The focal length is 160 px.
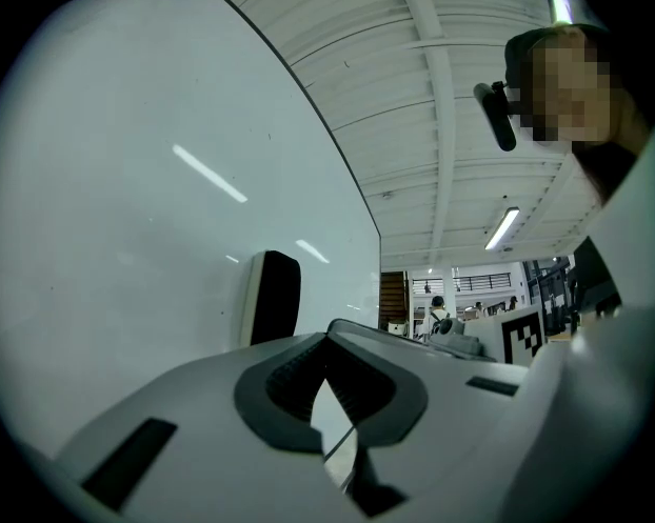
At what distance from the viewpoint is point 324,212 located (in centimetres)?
32.5

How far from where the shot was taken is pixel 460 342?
10.4cm

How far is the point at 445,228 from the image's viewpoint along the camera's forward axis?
2105 millimetres

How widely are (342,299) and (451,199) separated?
2.116 metres

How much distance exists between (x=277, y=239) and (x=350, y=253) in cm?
26.6

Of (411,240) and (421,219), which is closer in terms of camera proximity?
(421,219)

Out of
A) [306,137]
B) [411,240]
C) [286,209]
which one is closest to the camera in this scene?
[286,209]

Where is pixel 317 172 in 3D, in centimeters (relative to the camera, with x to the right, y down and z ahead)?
(-2.1, -19.0, 30.9)

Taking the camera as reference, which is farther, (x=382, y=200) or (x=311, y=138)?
(x=382, y=200)

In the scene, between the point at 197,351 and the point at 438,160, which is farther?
the point at 438,160

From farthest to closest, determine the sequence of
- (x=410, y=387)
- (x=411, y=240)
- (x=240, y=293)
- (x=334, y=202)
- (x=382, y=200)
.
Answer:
(x=411, y=240) → (x=382, y=200) → (x=334, y=202) → (x=240, y=293) → (x=410, y=387)

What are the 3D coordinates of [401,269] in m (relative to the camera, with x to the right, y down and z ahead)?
(1.759, 0.203, 3.566)

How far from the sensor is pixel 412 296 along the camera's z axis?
3.560 metres

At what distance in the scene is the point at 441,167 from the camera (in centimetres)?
127.9

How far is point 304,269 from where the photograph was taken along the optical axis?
256 millimetres

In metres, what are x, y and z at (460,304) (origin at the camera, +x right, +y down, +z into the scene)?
(3.525, 1.159, 3.425)

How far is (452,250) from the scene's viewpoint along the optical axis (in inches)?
101.33

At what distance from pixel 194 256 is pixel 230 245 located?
3.8 centimetres

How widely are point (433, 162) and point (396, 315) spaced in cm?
343.1

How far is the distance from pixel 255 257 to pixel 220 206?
0.065 meters

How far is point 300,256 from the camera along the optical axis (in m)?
0.247

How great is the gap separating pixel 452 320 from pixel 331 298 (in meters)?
0.226

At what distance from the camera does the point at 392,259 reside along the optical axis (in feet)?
10.836
